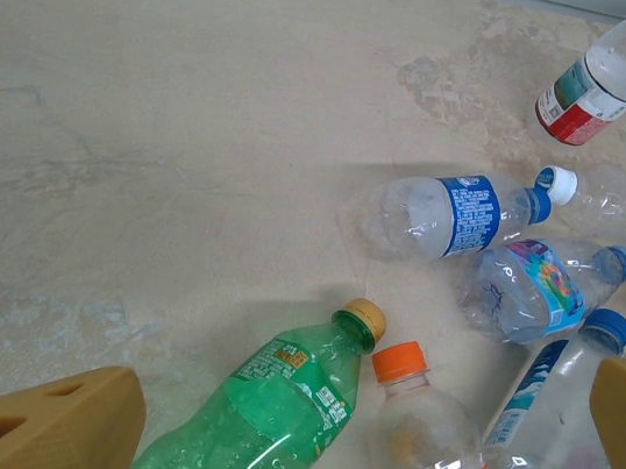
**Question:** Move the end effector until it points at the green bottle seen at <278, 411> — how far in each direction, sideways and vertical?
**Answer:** 3.9 cm left and 10.4 cm down.

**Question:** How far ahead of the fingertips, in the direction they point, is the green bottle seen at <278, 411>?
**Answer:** About 8.1 cm along the axis.

